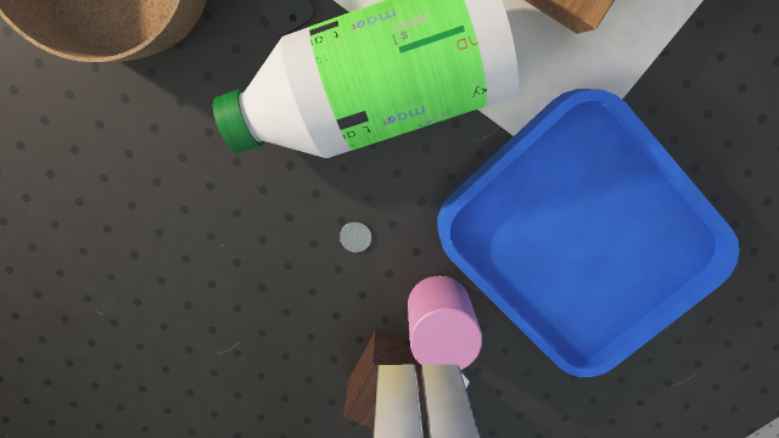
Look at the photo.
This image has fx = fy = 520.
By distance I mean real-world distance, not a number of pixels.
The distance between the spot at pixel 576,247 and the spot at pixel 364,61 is 0.171 meters.
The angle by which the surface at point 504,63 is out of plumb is 65°.
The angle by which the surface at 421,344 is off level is 0°.
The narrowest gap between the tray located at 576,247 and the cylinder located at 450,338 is 0.009 meters.
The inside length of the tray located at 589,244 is 0.134 meters.
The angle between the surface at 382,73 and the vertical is 89°.
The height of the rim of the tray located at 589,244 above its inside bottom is 0.013 meters.
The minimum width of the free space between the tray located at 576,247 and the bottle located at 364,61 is 0.024 meters.
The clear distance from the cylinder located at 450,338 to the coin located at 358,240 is 0.039 meters.
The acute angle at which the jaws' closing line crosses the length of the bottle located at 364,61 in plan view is 19°.
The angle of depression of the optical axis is 75°.
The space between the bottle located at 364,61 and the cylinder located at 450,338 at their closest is 0.093 meters.
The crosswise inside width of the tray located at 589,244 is 0.115 meters.
